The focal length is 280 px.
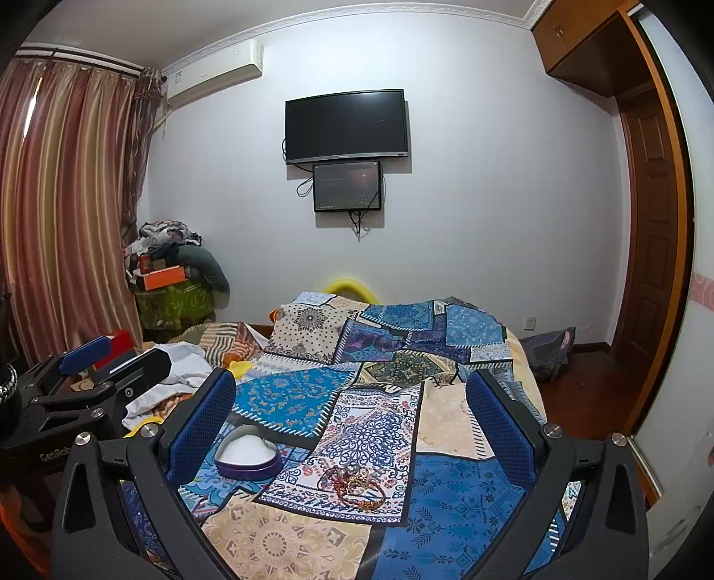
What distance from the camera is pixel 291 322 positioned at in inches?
34.12

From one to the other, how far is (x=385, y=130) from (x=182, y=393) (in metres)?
1.587

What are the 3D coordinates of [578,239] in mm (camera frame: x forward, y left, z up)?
(1349, -1557, 378)

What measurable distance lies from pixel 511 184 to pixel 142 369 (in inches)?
71.57

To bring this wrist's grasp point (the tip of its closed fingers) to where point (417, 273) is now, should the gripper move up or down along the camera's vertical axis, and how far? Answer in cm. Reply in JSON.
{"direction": "up", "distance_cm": 17.0}

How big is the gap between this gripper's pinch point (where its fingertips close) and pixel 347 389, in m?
0.438

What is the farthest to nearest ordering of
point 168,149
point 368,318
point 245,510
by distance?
point 168,149 > point 368,318 > point 245,510

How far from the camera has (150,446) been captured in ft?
0.181

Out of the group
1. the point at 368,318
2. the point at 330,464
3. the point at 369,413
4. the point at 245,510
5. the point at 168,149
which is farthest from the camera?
the point at 168,149

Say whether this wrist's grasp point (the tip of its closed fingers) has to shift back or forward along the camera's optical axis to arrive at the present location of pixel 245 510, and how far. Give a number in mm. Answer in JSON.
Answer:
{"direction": "forward", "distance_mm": 103}

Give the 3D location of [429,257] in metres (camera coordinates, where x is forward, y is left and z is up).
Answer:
(1.594, -0.491, 0.225)

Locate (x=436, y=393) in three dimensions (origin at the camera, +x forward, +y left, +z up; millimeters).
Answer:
(487, -170, -188)

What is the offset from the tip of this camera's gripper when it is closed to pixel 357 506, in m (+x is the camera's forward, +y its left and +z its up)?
(0.112, -0.010, -0.198)

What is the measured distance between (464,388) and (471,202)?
130.2cm

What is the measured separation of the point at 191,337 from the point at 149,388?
128.4 centimetres

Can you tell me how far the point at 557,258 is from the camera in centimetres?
142.3

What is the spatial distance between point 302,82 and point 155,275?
5.068 ft

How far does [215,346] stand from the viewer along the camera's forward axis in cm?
115.6

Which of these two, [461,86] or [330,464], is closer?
[330,464]

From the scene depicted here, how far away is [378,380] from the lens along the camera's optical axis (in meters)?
0.607

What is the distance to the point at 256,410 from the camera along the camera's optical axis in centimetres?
46.7

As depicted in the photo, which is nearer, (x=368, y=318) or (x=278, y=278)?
(x=368, y=318)

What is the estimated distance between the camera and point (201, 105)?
5.050ft

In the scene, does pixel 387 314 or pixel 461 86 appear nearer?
pixel 387 314

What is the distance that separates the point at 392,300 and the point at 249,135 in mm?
1466

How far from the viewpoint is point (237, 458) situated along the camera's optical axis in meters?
0.333

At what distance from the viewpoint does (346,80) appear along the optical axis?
135.5cm
